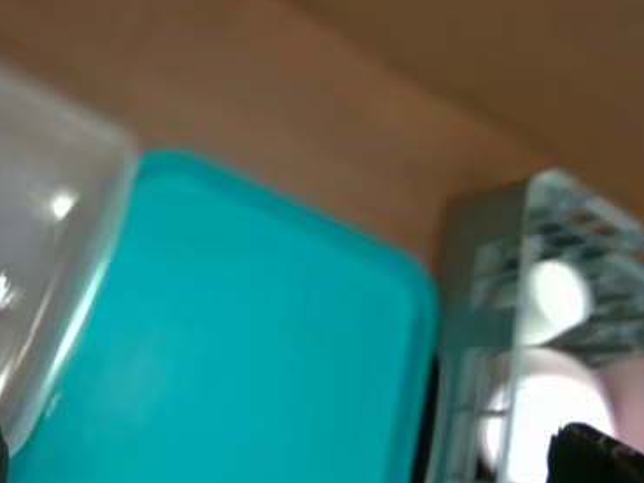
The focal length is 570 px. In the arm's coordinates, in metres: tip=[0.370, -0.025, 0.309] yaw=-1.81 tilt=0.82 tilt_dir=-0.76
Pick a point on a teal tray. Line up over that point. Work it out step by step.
Teal tray: pixel (221, 443)
Spot straight below the gripper: (45, 392)
Gap right in the image ~ 0.124 m
Gap up in the image ~ -0.035 m
Image right, in the arm's axes = (cos(yaw), sin(yaw)) = (cos(-1.81), sin(-1.81)) = (-0.237, -0.972)
Image up, in the arm's axes = (-sin(yaw), cos(yaw)) = (0.972, -0.237)
Move = gap right * image right + gap up * image up = 0.124 * (-0.237, -0.972) + (-0.035) * (0.972, -0.237) = (-0.063, -0.112) m
New position = tip + move = (0.370, -0.025) + (-0.063, -0.112) = (0.307, -0.137) m
Length of the move = sqrt((-0.063)**2 + (-0.112)**2) = 0.129 m
Lined up to begin with (within 0.02 m)? 0.129 >= 0.02, so no
